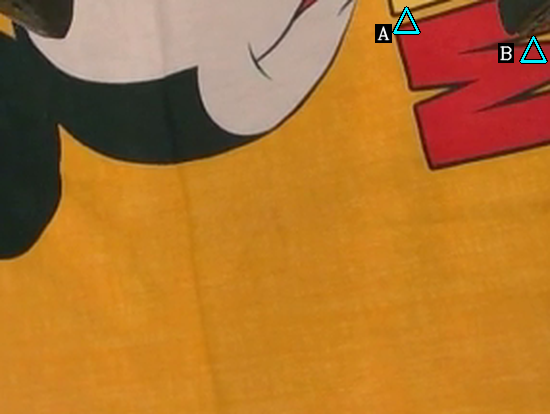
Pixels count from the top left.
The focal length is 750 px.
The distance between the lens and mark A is thirty-seven centimetres.
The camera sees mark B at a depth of thirty-four centimetres.
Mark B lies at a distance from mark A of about six centimetres.
